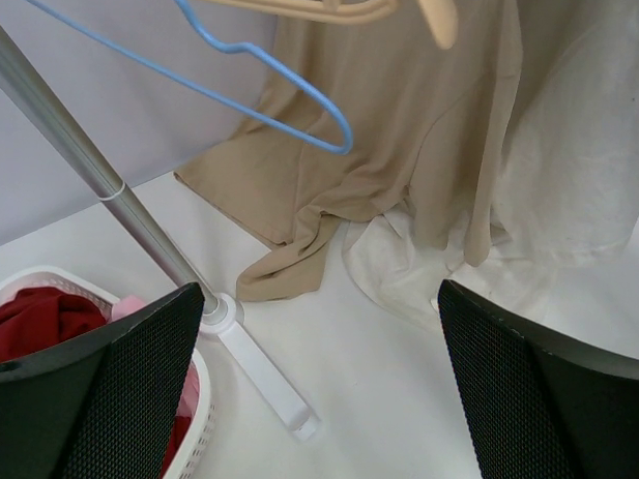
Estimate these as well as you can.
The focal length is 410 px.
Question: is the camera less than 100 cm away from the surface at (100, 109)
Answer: yes

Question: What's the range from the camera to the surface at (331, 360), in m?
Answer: 0.460 m

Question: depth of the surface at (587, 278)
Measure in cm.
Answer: 45.6 cm

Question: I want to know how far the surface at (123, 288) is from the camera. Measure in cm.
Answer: 57.3 cm

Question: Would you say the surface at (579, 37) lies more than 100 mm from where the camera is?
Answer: yes

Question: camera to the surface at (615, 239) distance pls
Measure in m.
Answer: 0.333 m

